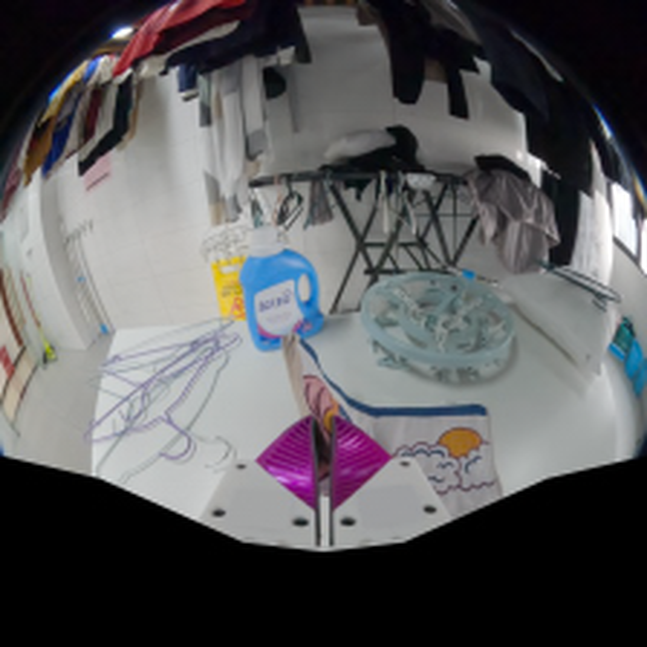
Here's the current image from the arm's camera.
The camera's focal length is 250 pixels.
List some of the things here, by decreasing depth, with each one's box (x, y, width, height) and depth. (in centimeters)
black folding drying rack: [248, 170, 229, 145]; 152.8 cm
yellow packet: [211, 257, 35, 64]; 139.2 cm
gray cloth: [303, 179, 29, 49]; 110.1 cm
black garment: [474, 156, 57, 26]; 95.7 cm
gray cloth: [465, 170, 95, 104]; 77.8 cm
blue detergent bottle: [240, 225, 84, 127]; 42.7 cm

